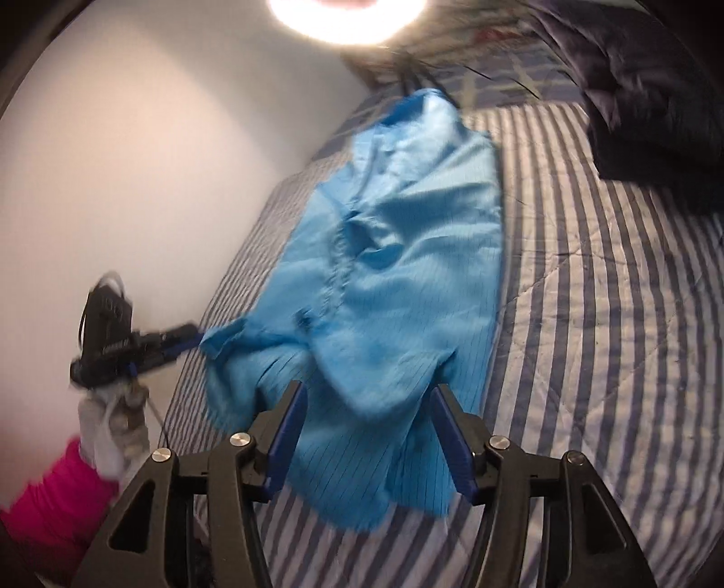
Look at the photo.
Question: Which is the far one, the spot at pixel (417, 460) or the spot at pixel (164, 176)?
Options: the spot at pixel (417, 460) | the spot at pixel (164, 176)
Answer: the spot at pixel (164, 176)

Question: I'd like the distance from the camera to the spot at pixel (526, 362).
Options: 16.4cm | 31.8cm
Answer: 16.4cm

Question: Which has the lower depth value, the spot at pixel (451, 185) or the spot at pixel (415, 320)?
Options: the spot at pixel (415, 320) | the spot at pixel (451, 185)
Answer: the spot at pixel (415, 320)

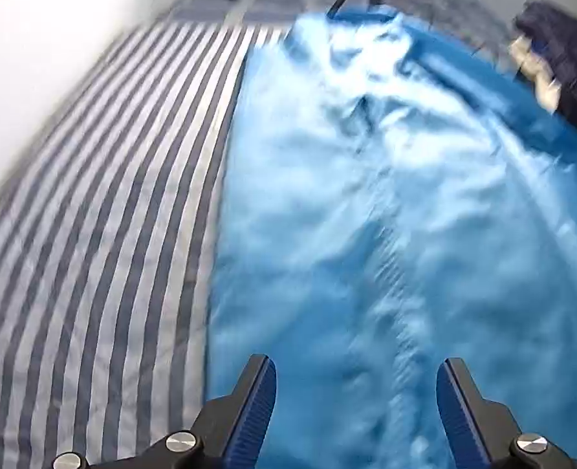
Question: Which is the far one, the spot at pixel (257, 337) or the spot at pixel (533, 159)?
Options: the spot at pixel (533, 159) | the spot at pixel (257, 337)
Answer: the spot at pixel (533, 159)

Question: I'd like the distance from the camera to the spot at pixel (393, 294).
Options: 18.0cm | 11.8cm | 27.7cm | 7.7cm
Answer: 27.7cm

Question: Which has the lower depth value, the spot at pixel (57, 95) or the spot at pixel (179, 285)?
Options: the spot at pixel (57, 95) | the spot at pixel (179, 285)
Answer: the spot at pixel (179, 285)

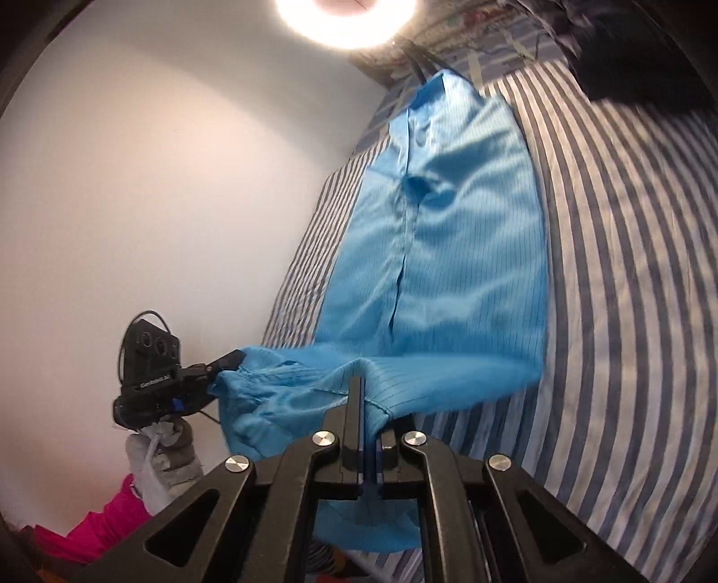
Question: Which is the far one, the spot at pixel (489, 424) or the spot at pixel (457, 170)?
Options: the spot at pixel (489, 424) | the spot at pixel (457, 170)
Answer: the spot at pixel (457, 170)

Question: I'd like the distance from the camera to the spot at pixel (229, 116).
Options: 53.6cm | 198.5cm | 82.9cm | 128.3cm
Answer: 53.6cm

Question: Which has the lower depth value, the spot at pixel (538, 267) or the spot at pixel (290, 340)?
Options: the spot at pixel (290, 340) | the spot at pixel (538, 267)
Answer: the spot at pixel (538, 267)

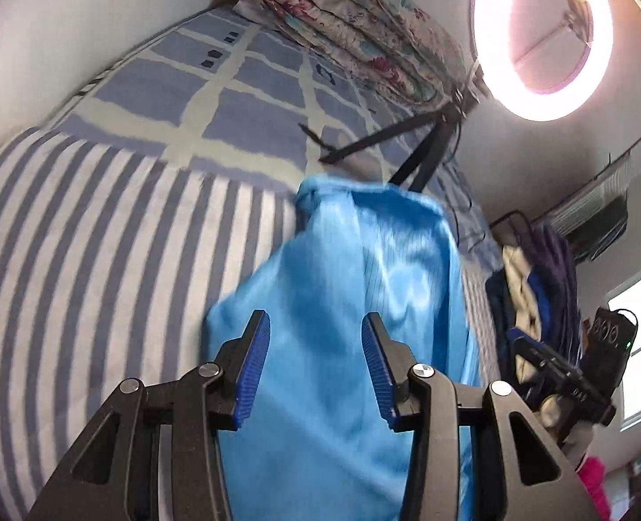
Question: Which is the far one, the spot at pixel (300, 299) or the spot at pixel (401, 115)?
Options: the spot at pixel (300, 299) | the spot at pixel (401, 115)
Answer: the spot at pixel (401, 115)

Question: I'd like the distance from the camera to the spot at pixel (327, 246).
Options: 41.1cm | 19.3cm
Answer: 19.3cm

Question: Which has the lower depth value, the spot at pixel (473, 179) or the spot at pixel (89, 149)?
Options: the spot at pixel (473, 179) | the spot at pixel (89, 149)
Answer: the spot at pixel (89, 149)

